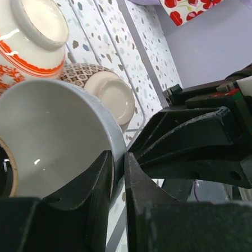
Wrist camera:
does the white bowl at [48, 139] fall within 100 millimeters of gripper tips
yes
